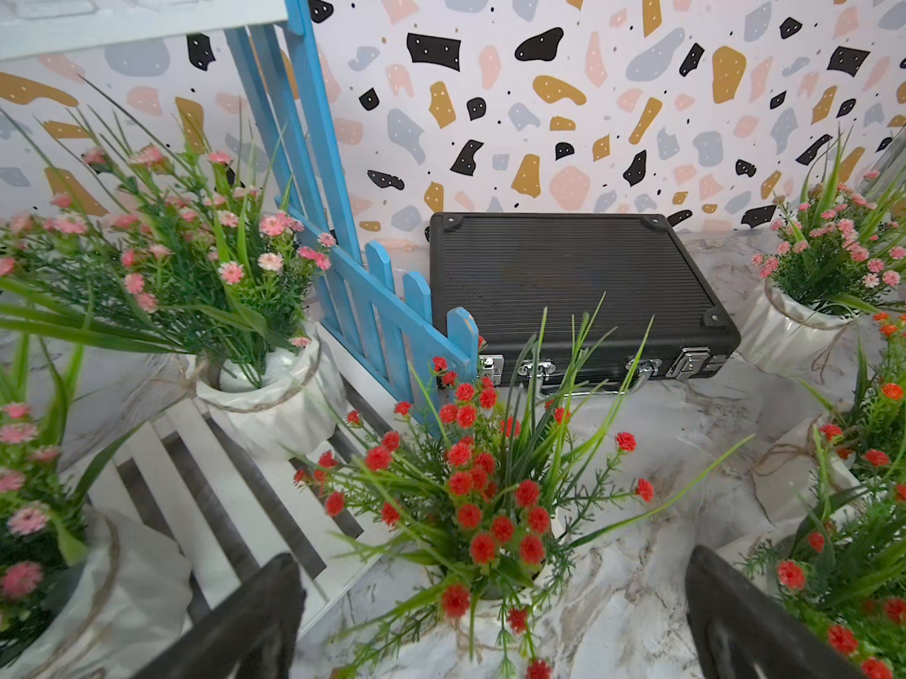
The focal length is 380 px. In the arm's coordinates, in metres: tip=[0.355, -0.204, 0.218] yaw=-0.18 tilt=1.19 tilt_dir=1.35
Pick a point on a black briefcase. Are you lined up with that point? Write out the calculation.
Black briefcase: at (513, 262)
Going straight down, the gripper lands at: (478, 608)
Gap right in the picture ~ 0.033 m
Gap up in the picture ~ 0.298 m
Picture right, in the arm's axes = (cos(yaw), sin(yaw)) = (cos(-0.18), sin(-0.18)) = (0.984, -0.179)
Picture up, in the arm's axes = (-sin(yaw), cos(yaw)) = (0.179, 0.984)
Move = gap right * picture right + gap up * picture up = 0.033 * (0.984, -0.179) + 0.298 * (0.179, 0.984) = (0.086, 0.287) m
Target = tip + move = (0.355, -0.204) + (0.086, 0.287) = (0.441, 0.083) m
Distance to move = sqrt(0.086**2 + 0.287**2) = 0.300 m
Lined up (within 0.02 m)? 0.300 >= 0.02, so no
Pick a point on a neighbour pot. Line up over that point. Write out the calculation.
Neighbour pot: at (789, 333)
Going straight down, the gripper lands at: (478, 608)
Gap right in the picture ~ 0.302 m
Gap up in the picture ~ 0.231 m
Picture right, in the arm's axes = (cos(yaw), sin(yaw)) = (cos(-0.18), sin(-0.18)) = (0.984, -0.179)
Picture up, in the arm's axes = (-sin(yaw), cos(yaw)) = (0.179, 0.984)
Move = gap right * picture right + gap up * picture up = 0.302 * (0.984, -0.179) + 0.231 * (0.179, 0.984) = (0.339, 0.173) m
Target = tip + move = (0.355, -0.204) + (0.339, 0.173) = (0.694, -0.031) m
Distance to move = sqrt(0.339**2 + 0.173**2) = 0.381 m
Lined up to begin with (within 0.02 m)? 0.381 >= 0.02, so no
